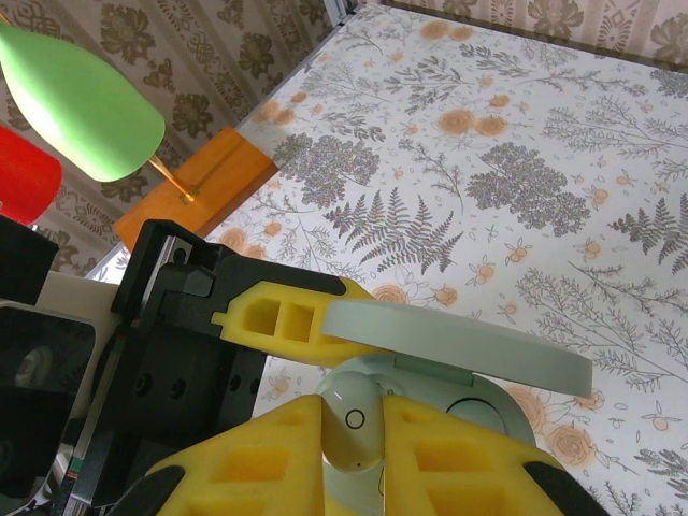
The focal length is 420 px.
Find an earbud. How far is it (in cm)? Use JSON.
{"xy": [352, 407], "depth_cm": 8.6}
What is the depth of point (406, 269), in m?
0.426
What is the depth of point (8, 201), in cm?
34.9
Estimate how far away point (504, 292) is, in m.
0.384
